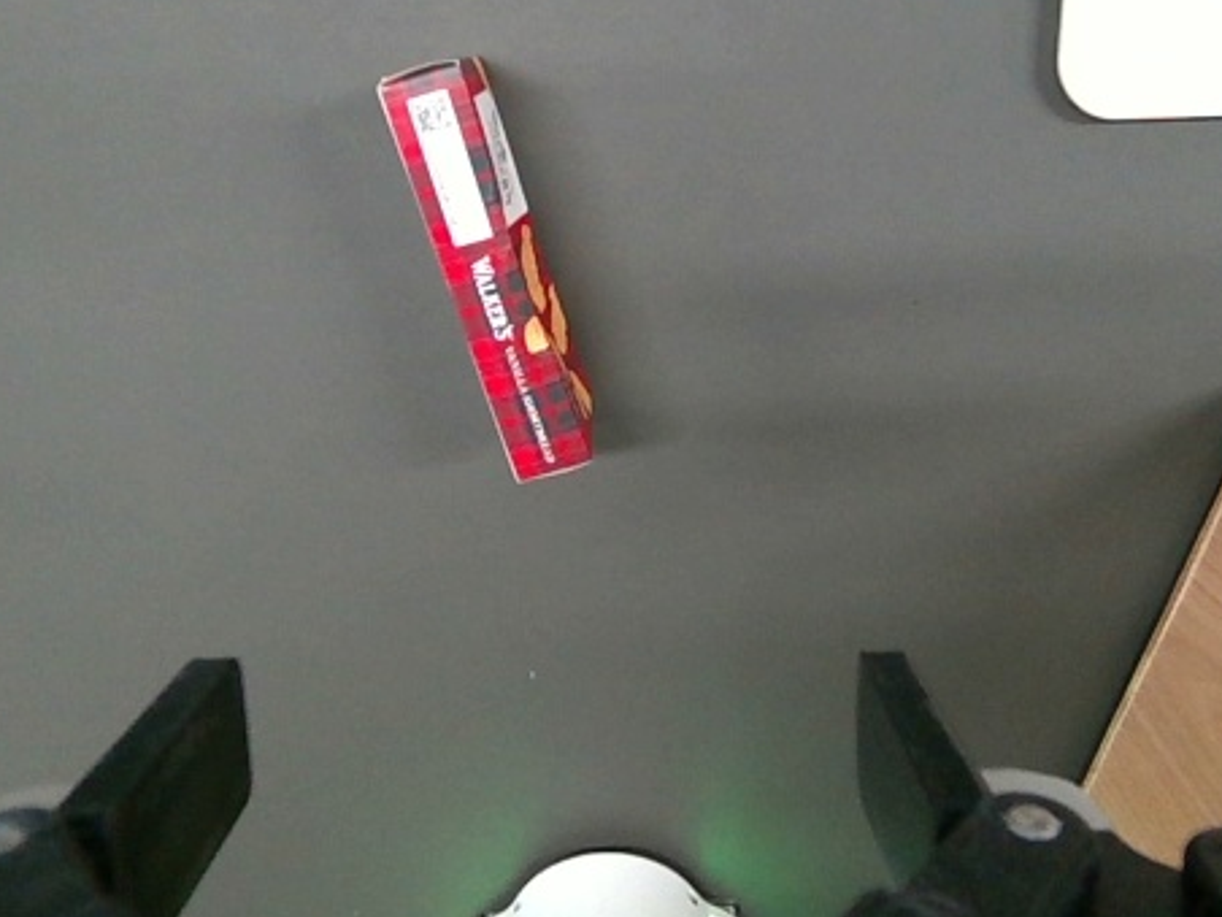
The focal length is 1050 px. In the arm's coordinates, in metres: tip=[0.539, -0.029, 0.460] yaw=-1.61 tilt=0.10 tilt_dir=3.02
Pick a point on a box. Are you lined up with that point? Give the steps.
Box: pixel (442, 109)
Going straight down, the gripper lands at: (601, 205)
Offset right in the picture ≈ -0.073 m
Offset up in the picture ≈ 0.062 m
Picture right, in the arm's axes = (cos(yaw), sin(yaw)) = (cos(-1.61), sin(-1.61)) = (-0.039, -0.999)
Picture up, in the arm's axes = (-sin(yaw), cos(yaw)) = (0.999, -0.039)
Move = offset right × picture right + offset up × picture up = -0.073 × (-0.039, -0.999) + 0.062 × (0.999, -0.039) = (0.065, 0.071) m
New position = tip + move = (0.539, -0.029) + (0.065, 0.071) = (0.604, 0.042) m
Length of the move = √(0.065² + 0.071²) = 0.096 m
Lined up (within 0.02 m)? 0.096 ≥ 0.02, so no
